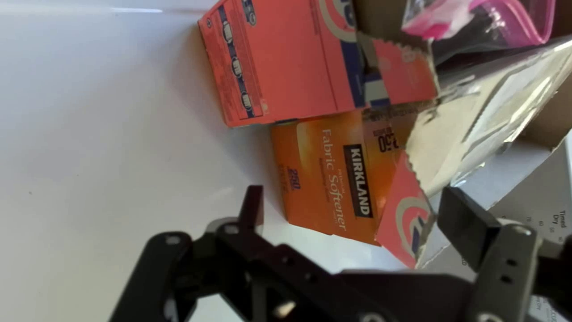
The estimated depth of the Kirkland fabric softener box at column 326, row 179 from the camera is 27.5 cm.
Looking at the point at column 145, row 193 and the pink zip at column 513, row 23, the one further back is the point at column 145, row 193.
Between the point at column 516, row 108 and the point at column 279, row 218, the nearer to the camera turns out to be the point at column 516, row 108.
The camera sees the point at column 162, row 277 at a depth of 9.0 cm.
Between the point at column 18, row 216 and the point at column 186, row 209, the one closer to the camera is the point at column 18, row 216.
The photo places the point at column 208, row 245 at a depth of 11.3 cm.
